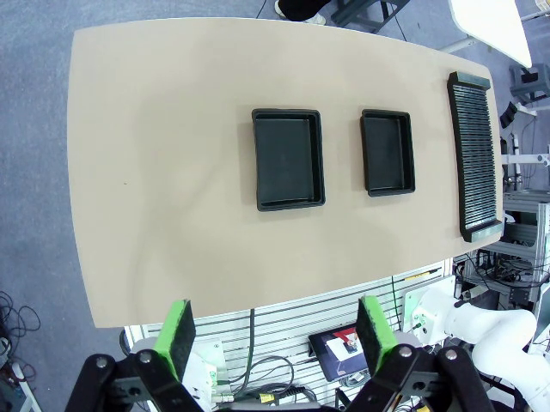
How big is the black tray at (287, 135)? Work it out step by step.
Physical span ~ 18.9 cm
Opposite edges: (285, 110), (291, 207)
Span in the image = sqrt((291 - 285)**2 + (207 - 110)**2) = 97 px
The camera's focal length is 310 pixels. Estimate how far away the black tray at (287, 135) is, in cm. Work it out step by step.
Depth = focal length * physical span / span in the image = 310 * 18.9 / 97 = 60.4 cm
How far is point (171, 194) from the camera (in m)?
0.543
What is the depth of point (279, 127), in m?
0.594
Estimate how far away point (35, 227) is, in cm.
116.6
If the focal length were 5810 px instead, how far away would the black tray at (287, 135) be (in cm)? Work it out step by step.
Depth = focal length * physical span / span in the image = 5810 * 18.9 / 97 = 1132.1 cm
